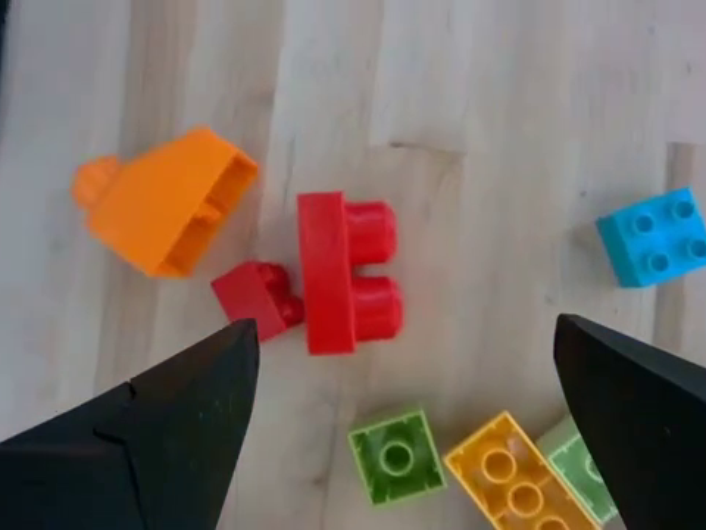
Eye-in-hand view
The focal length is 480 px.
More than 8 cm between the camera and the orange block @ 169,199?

yes

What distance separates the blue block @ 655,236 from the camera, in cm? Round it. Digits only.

18

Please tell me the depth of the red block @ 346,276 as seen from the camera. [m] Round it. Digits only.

0.19

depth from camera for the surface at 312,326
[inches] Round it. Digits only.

7

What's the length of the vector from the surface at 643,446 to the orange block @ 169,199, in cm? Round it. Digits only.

18

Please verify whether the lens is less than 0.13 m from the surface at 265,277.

no

